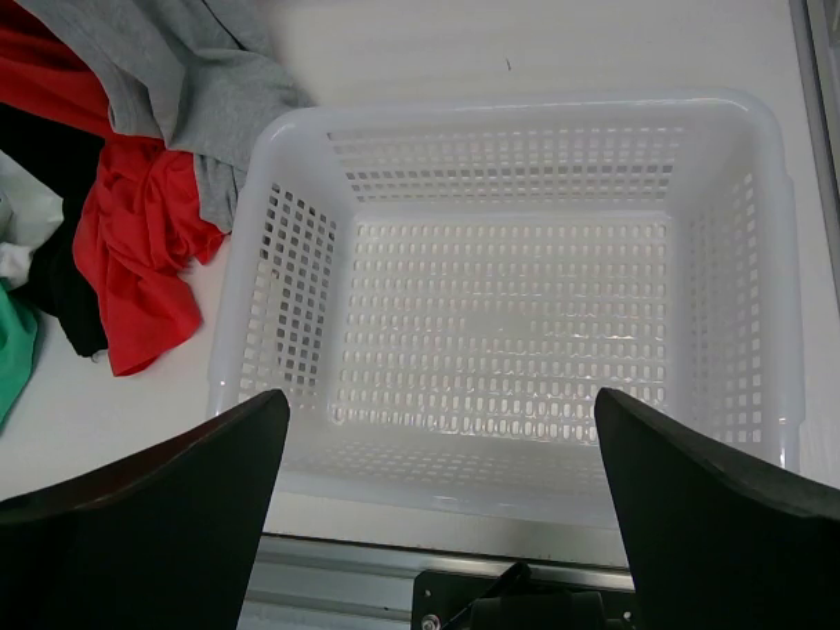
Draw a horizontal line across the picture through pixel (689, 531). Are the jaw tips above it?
Yes
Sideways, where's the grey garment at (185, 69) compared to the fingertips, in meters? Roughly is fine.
Left 0.21 meters
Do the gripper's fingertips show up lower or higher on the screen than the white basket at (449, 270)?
Lower
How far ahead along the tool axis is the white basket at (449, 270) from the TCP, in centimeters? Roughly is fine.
25 centimeters
